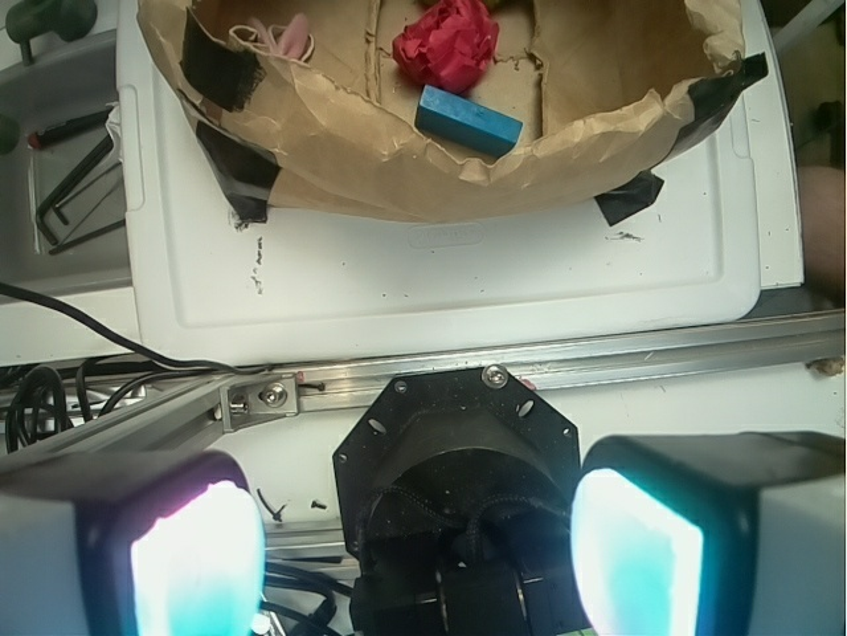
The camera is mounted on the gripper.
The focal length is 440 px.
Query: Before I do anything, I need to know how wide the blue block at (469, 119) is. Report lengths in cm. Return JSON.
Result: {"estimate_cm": 2.5}
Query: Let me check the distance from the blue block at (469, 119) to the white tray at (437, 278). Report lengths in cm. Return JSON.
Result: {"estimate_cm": 9.7}
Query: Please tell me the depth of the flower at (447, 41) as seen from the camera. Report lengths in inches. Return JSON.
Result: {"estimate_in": 9.5}
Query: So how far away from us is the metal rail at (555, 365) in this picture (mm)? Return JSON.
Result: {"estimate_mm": 280}
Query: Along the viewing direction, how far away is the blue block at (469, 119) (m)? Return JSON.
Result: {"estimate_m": 0.254}
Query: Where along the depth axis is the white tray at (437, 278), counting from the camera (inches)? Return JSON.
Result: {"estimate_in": 11.2}
